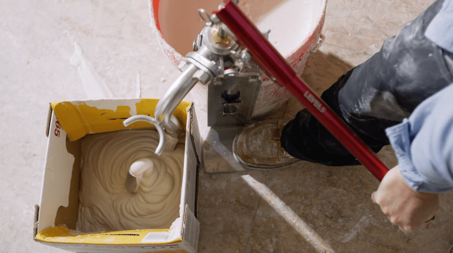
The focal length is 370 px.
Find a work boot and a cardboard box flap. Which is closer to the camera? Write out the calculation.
Work boot: pixel (262, 146), depth ≈ 86.5 cm
Cardboard box flap: pixel (107, 115), depth ≈ 74.7 cm
Compare the depths: 74.7 < 86.5
Closer to the camera: cardboard box flap
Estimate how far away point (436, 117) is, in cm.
40.3
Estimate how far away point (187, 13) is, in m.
0.778
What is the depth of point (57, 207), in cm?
71.0
